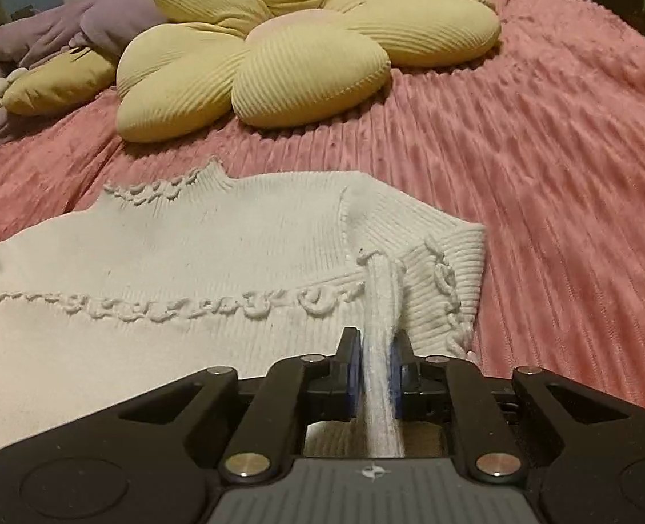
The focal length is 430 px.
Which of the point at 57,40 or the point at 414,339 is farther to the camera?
the point at 57,40

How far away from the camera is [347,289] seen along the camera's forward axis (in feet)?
0.57

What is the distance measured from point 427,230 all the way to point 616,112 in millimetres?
216

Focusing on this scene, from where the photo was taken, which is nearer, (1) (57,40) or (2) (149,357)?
(2) (149,357)

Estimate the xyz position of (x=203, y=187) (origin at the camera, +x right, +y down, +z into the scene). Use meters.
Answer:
(-0.093, -0.056, 0.316)

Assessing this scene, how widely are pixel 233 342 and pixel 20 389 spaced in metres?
0.13

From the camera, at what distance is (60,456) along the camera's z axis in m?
0.06

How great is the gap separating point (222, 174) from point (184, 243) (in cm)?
8.0

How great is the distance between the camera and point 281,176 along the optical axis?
28.9cm

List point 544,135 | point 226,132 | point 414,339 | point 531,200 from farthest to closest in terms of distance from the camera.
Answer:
1. point 226,132
2. point 544,135
3. point 531,200
4. point 414,339

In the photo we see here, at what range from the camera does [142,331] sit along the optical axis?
19.5 centimetres

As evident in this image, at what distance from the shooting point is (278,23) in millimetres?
523

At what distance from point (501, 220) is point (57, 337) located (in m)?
0.26

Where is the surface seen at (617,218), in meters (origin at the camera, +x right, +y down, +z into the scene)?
(0.166, -0.023, 0.198)

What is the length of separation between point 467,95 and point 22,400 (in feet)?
1.25

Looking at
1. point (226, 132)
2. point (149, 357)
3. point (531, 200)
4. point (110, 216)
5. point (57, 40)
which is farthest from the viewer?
point (57, 40)

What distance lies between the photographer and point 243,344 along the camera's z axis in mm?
175

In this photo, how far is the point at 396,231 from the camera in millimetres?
211

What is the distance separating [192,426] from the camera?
0.07 m

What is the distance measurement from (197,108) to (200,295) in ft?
0.86

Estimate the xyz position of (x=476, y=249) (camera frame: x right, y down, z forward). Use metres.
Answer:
(0.070, -0.005, 0.187)

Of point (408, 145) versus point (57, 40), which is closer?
point (408, 145)

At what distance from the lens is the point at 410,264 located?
17.9 centimetres
